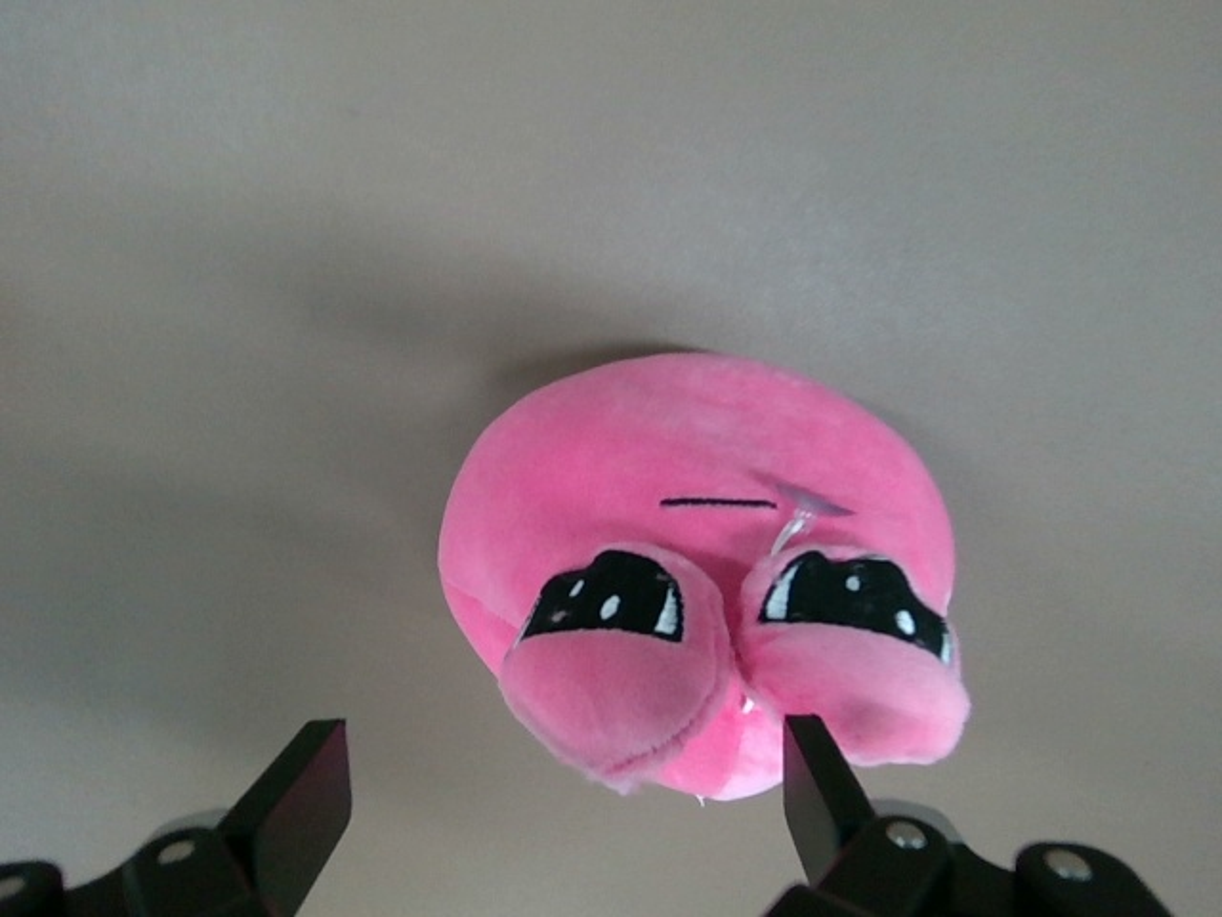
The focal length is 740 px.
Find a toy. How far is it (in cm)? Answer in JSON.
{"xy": [695, 518], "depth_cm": 21.7}
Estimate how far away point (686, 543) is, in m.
0.215
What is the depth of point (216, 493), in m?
0.340
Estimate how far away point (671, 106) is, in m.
0.288
